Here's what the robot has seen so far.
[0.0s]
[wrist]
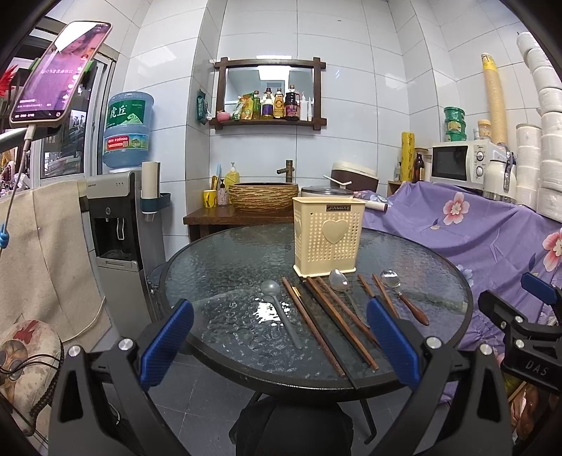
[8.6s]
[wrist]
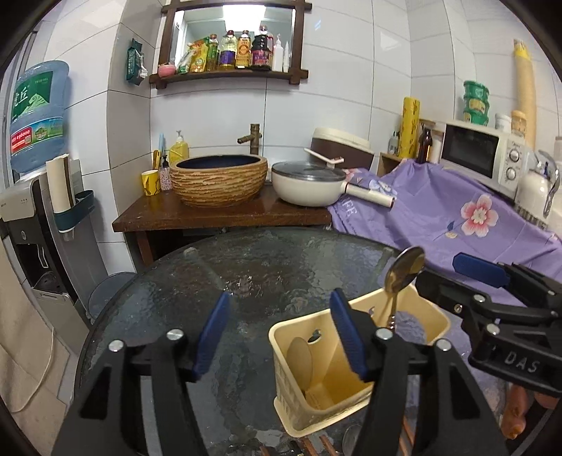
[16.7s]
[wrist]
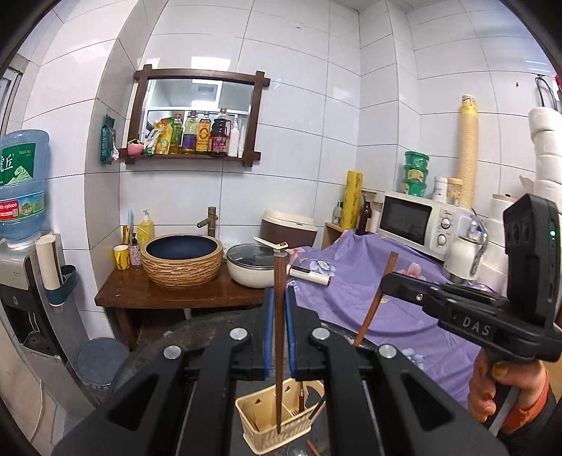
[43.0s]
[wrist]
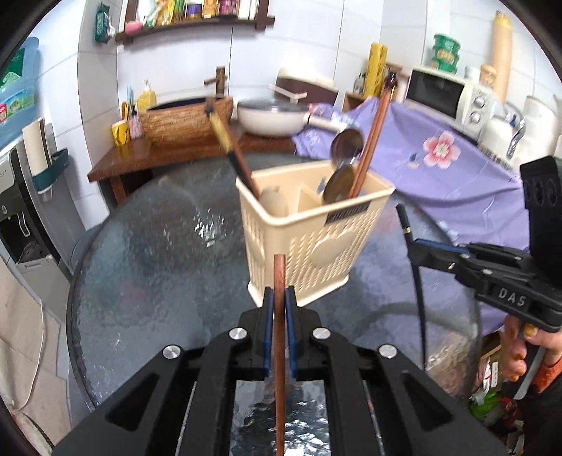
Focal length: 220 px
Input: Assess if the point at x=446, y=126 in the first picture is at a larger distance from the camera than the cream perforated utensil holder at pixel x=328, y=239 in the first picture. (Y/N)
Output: Y
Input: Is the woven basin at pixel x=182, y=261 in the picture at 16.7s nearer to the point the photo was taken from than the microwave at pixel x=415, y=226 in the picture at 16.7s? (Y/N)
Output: Y
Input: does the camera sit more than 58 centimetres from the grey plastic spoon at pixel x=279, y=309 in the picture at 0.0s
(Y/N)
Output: N
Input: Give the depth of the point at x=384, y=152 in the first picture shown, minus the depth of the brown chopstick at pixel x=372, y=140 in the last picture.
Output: 117.4 centimetres
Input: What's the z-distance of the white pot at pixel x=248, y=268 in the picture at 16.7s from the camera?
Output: 84.4 centimetres
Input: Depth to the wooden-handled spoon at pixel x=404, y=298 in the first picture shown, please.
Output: 32.9 centimetres
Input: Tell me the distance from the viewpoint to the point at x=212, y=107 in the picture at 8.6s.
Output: 88.3 centimetres
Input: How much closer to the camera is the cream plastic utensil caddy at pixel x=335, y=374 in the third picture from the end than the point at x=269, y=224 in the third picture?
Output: 90.0 centimetres
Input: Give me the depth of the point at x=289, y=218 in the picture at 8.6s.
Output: 71.2 centimetres
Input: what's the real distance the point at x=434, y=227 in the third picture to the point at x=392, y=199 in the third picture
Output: 31.1 centimetres
